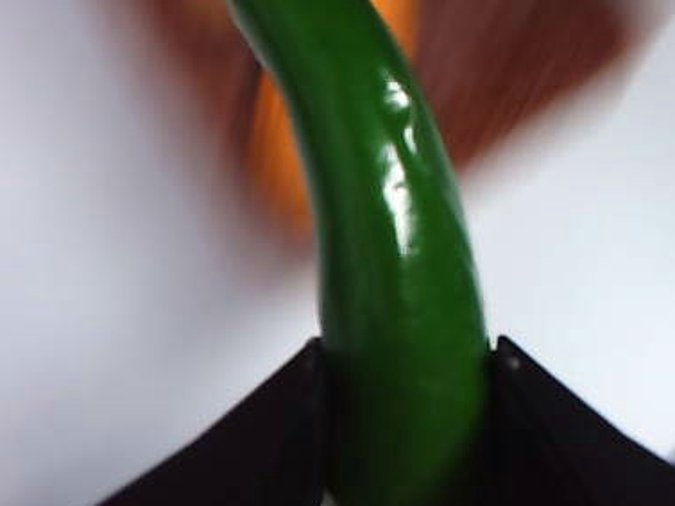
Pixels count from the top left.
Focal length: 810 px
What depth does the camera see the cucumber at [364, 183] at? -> 4.4 in
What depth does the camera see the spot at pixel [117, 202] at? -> 16.5 in
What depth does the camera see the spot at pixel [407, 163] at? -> 4.4 in
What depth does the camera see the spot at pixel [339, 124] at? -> 4.5 in
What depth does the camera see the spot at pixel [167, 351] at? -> 15.4 in
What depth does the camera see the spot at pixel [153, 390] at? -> 15.1 in
